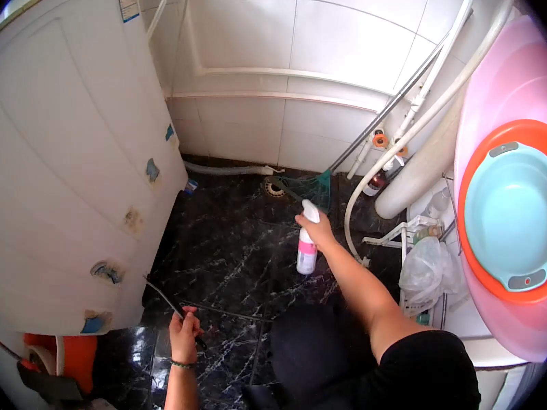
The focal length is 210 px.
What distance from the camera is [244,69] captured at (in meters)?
0.480

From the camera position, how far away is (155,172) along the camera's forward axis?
525 millimetres

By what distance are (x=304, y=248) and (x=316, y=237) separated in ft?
0.212

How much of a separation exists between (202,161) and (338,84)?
0.621 meters

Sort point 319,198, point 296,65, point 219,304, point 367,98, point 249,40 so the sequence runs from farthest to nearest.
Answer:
1. point 319,198
2. point 219,304
3. point 367,98
4. point 296,65
5. point 249,40

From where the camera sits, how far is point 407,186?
1.898 feet

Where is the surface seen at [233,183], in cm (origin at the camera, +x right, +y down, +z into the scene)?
(-16.0, -8.5, 84.2)

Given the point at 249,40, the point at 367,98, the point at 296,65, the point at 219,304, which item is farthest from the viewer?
the point at 219,304

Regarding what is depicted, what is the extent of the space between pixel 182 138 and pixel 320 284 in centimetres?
76.0

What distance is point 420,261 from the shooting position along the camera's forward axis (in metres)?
0.449

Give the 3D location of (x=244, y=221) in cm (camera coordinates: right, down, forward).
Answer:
(-10.5, 6.1, 75.5)

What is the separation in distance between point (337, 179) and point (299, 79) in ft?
1.491

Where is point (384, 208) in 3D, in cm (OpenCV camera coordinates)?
(42.2, 1.4, 72.6)

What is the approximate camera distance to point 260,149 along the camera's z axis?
0.787m

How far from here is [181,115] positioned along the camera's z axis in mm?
663

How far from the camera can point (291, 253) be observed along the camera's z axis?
71.7 cm

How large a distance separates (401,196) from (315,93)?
1.449ft

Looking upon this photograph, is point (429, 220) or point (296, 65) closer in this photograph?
point (296, 65)

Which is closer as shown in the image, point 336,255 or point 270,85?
point 336,255

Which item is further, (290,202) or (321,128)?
(290,202)

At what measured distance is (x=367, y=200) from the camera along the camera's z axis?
2.591 ft

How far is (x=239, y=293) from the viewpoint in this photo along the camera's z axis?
63.7 centimetres

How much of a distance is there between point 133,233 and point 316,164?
0.690 meters
